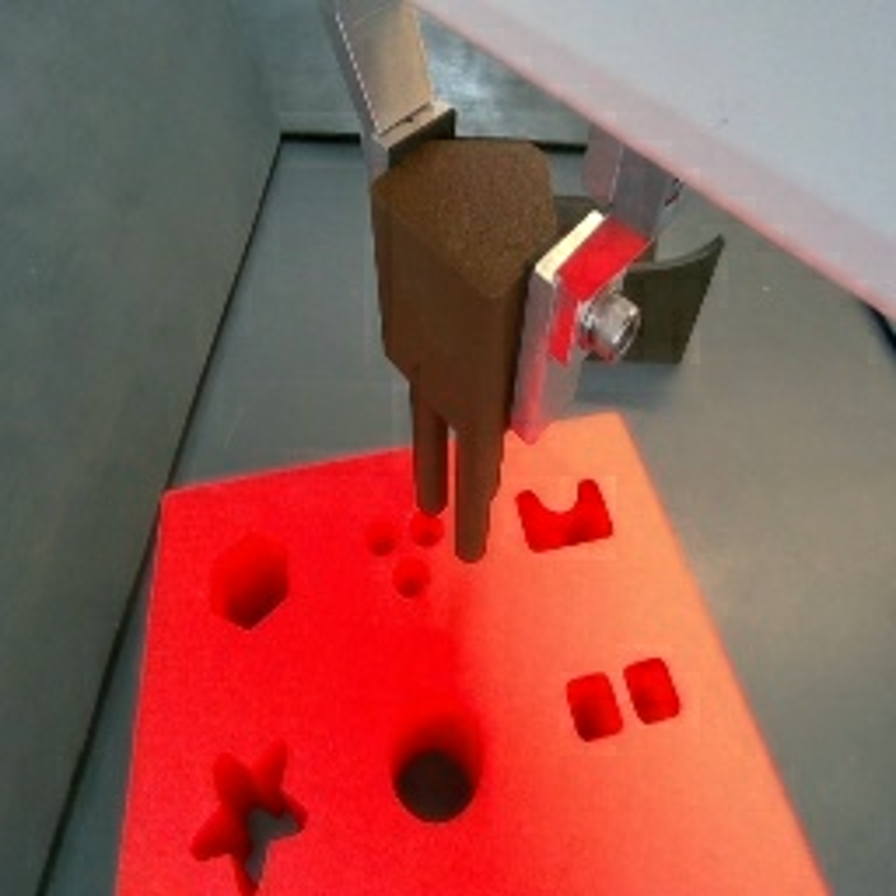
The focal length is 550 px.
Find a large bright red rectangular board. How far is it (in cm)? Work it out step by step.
Pixel: (565, 712)
Endpoints: (148, 656), (722, 656)
Apparent size = 722 - 148 = 574 px
Real size: about 23.0 cm
Distance = focal length * real size / apparent size = 550 * 23.0 / 574 = 22.0 cm
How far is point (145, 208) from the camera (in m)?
0.356
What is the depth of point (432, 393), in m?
0.144
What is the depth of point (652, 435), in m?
0.350
